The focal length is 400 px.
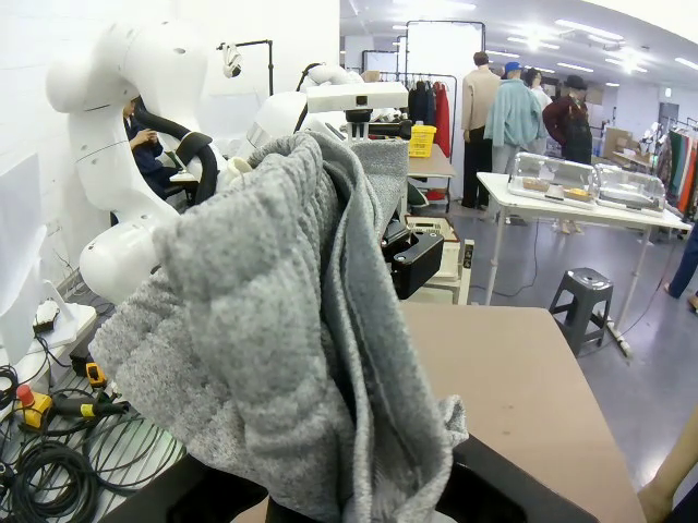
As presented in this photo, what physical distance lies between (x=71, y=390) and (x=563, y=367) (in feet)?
3.499

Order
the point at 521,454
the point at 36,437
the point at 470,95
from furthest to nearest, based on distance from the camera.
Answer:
1. the point at 470,95
2. the point at 36,437
3. the point at 521,454

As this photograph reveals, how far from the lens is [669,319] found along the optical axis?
225.0cm

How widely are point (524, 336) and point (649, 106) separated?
733.7 cm

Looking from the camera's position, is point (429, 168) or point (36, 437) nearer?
point (36, 437)

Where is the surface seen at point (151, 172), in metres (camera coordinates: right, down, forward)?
(-1.400, -0.710, 2.483)

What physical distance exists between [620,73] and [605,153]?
158.7 cm

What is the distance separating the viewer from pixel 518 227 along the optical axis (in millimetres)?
3882

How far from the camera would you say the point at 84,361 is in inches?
30.61

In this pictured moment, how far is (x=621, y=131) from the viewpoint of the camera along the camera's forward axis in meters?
5.621

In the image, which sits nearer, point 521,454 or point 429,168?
point 521,454

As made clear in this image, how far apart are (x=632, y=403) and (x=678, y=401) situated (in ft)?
1.180

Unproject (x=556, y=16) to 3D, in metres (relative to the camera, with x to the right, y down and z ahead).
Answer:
(2.667, -3.297, 3.789)

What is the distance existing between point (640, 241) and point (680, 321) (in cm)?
179.0

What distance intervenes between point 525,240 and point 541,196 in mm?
2058

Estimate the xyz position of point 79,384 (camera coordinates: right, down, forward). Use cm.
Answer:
(-65.1, 26.8, 76.7)

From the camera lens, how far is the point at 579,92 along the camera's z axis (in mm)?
3200

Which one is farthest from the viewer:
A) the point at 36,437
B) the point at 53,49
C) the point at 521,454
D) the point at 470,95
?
the point at 470,95

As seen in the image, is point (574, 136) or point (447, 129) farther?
point (447, 129)

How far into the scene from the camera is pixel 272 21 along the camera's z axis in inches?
134.48

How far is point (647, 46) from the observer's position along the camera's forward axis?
3726mm

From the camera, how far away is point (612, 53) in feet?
15.748

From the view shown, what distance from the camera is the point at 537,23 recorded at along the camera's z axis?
14.316ft
